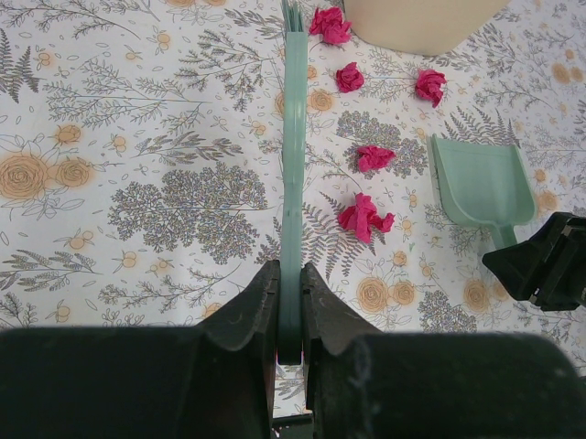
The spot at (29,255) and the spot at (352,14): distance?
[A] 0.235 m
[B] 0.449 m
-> [B] 0.449 m
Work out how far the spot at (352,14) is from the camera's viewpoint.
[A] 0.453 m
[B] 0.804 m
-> [A] 0.453 m
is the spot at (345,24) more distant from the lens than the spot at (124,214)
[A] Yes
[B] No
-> [A] Yes
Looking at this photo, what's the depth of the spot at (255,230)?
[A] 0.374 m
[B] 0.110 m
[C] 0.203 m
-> [A] 0.374 m
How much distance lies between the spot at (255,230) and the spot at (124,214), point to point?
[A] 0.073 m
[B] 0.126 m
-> [B] 0.126 m
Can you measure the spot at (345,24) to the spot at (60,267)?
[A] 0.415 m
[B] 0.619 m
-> [A] 0.415 m
